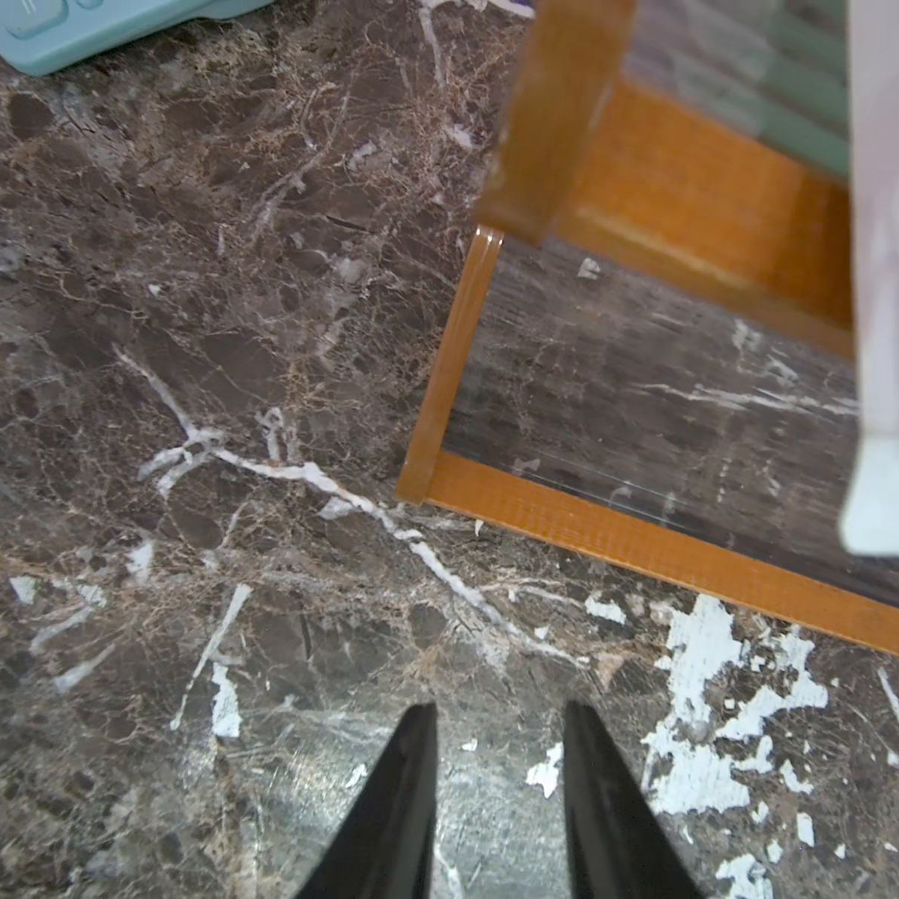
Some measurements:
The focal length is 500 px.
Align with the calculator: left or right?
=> left
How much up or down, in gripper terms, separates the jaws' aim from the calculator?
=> 133 millimeters up
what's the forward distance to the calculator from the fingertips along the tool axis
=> about 173 millimeters
